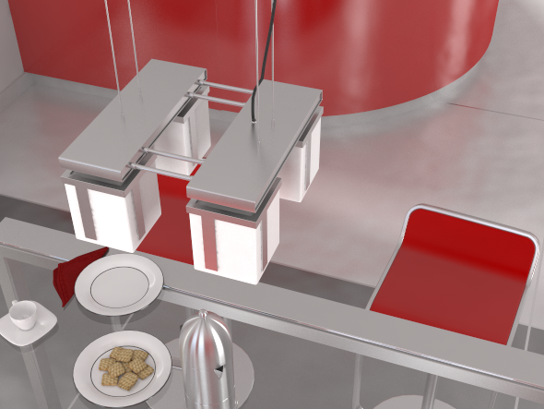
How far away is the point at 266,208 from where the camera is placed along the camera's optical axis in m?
1.13

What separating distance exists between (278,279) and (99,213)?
2259 mm

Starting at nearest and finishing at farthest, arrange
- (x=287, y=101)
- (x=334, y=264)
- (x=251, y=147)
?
1. (x=251, y=147)
2. (x=287, y=101)
3. (x=334, y=264)

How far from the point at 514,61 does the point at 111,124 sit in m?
4.02

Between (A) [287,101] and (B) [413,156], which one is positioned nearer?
(A) [287,101]

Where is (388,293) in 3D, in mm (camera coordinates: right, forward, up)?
(332, 2328, -252)

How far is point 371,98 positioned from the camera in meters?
4.20

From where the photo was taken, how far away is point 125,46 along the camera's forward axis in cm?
423

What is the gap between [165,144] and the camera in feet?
4.43

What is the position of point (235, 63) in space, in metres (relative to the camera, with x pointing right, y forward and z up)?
(-0.18, 4.06, 0.70)

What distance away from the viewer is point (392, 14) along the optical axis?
12.9 feet

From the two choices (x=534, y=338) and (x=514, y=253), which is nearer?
(x=514, y=253)

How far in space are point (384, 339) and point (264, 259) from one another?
759mm

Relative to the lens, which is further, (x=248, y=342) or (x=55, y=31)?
(x=55, y=31)

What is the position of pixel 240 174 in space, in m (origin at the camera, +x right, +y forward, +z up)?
(-0.04, 1.13, 0.04)

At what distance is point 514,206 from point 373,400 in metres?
2.29

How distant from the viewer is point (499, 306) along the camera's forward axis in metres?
2.29

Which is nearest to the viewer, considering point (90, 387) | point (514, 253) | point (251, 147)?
point (251, 147)

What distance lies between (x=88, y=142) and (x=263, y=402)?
0.78m

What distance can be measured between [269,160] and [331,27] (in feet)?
9.39

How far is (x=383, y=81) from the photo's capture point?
416 centimetres

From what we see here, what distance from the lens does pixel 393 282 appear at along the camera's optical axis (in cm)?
236

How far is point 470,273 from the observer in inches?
94.0
